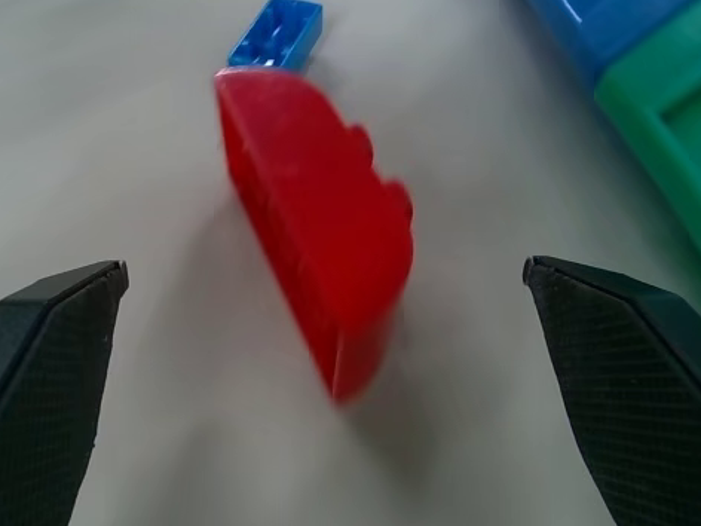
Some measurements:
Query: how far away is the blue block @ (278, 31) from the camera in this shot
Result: The blue block @ (278, 31) sits about 156 millimetres away.
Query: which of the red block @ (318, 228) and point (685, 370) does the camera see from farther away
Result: Probably the red block @ (318, 228).
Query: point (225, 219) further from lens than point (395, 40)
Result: No.
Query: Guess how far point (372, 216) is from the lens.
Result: Point (372, 216) sits about 98 millimetres away.
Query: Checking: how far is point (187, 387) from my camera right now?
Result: It's 121 millimetres away.
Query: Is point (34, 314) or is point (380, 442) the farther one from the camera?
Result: point (380, 442)
